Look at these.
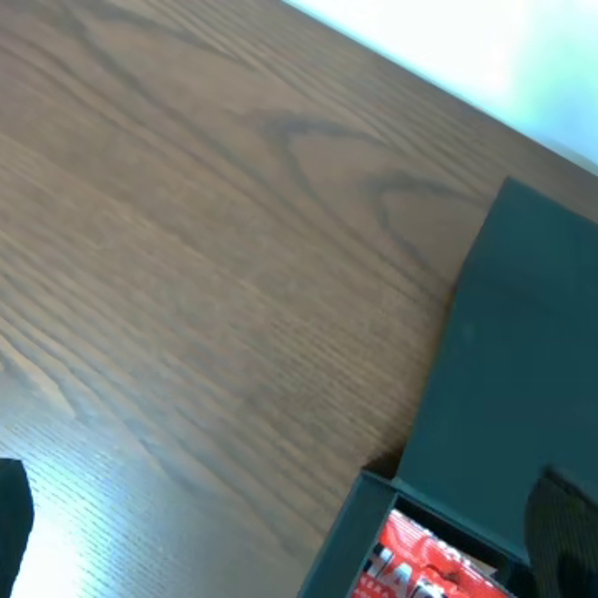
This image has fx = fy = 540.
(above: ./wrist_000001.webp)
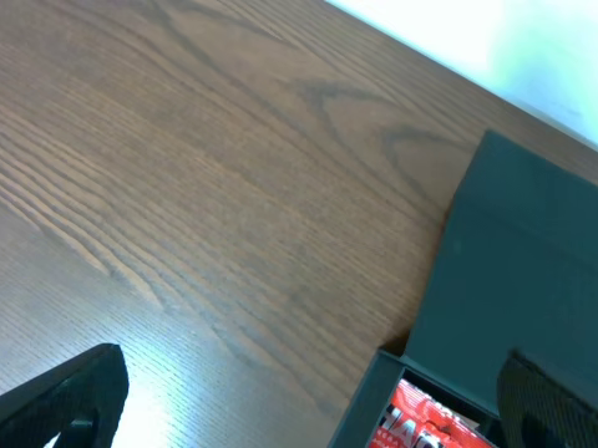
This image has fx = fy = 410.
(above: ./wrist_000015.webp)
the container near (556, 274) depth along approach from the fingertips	24 cm.
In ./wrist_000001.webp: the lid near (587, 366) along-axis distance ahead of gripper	24 cm.
